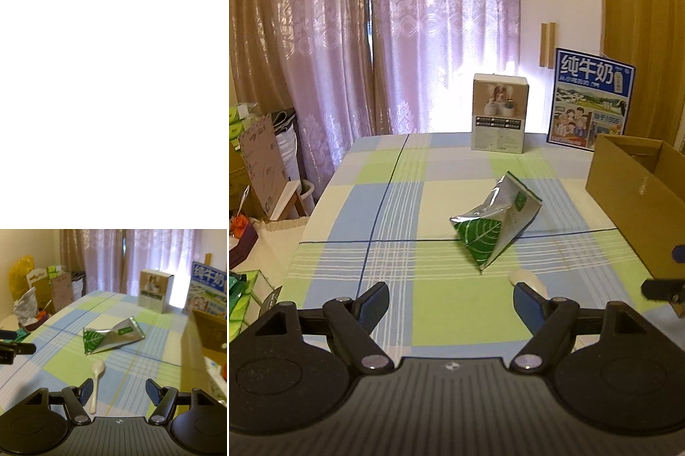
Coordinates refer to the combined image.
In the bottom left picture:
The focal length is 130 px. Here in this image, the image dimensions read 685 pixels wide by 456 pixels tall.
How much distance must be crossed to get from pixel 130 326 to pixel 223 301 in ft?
1.450

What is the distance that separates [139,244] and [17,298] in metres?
1.524

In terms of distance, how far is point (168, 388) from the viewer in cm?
9.1

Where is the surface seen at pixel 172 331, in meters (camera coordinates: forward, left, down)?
(0.461, -0.224, -0.042)

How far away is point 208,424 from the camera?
0.128ft

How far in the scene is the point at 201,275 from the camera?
0.424 metres

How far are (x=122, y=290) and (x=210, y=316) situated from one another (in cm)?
133.9

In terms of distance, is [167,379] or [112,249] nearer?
[167,379]

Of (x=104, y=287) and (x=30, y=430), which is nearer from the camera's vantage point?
(x=30, y=430)

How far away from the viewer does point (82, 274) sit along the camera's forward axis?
1.484 metres

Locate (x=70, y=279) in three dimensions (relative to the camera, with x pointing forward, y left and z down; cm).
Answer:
(131.2, 49.4, -72.2)

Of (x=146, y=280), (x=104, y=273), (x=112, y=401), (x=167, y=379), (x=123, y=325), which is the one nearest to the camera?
(x=112, y=401)

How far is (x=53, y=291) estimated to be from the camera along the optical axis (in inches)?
42.72

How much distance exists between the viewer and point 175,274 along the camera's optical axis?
117.6cm

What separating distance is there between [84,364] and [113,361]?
0.078 m

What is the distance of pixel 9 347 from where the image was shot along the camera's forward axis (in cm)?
13.3

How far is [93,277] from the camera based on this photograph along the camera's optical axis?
5.160 feet
